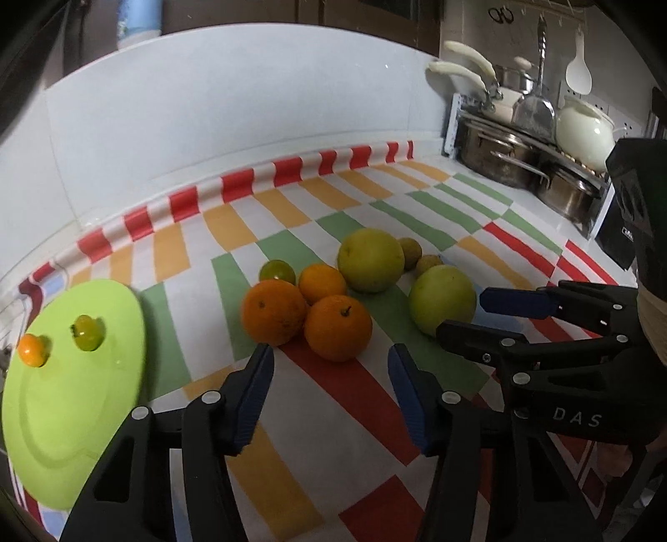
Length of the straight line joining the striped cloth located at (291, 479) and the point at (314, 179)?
363 millimeters
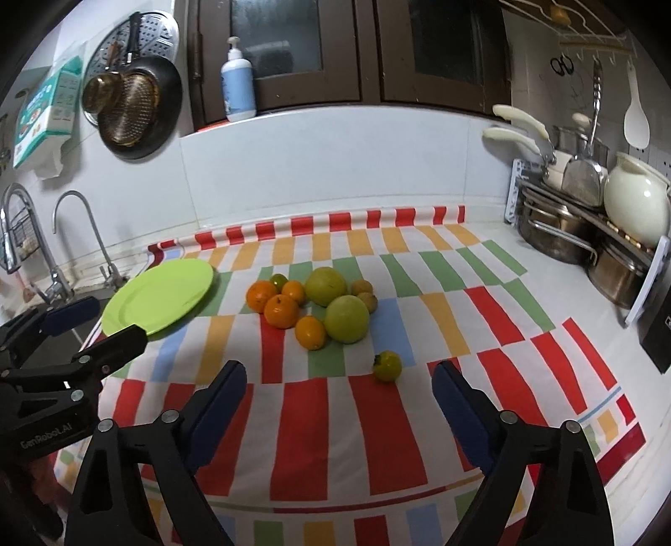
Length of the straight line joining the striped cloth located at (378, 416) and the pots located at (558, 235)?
451 millimeters
